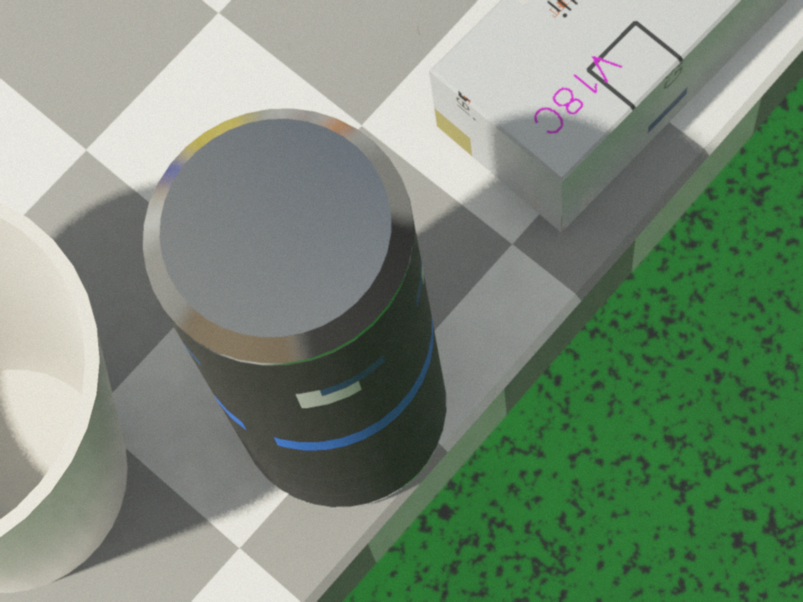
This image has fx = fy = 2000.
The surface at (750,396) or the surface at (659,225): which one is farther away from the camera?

the surface at (750,396)

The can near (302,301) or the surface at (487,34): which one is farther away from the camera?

the surface at (487,34)

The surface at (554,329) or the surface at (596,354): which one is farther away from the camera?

the surface at (596,354)

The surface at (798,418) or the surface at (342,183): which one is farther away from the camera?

the surface at (798,418)

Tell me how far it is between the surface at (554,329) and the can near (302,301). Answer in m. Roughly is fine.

0.15 m

